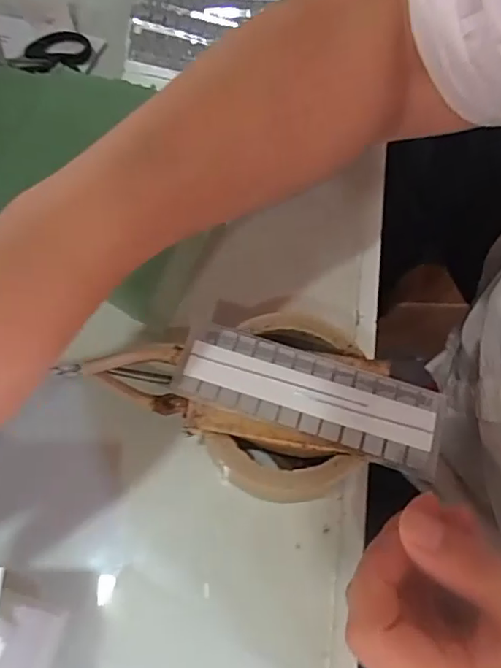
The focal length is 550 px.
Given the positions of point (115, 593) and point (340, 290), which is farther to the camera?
point (340, 290)

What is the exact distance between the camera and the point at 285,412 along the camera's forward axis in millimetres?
276

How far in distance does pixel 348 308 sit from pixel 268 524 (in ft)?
0.457

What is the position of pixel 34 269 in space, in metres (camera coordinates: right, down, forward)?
(-0.069, -0.021, 0.168)

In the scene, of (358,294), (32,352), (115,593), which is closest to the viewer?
(32,352)

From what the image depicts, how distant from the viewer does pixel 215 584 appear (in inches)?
11.22

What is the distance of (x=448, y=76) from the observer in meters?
0.248

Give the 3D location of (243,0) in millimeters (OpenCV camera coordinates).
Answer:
(-8, -277, 441)

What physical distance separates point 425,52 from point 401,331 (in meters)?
0.867

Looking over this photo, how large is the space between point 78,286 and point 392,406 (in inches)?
6.67

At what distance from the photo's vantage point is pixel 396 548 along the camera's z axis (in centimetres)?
21.7

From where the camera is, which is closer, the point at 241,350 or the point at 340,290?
the point at 241,350

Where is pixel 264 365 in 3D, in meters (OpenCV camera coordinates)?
(0.005, 0.015, 0.283)

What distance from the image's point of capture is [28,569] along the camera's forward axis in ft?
0.918

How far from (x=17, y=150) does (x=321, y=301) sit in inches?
8.67

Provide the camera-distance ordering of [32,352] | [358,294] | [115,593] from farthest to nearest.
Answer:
[358,294] > [115,593] > [32,352]

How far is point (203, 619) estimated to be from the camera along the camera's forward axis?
27.9cm

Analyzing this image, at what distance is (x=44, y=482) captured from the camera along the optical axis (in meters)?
0.302

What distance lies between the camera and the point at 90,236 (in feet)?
0.587

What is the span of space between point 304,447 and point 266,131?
0.148 metres

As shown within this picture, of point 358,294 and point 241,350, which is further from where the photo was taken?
point 358,294

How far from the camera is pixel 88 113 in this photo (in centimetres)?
35.8

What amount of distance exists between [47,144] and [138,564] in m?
0.263
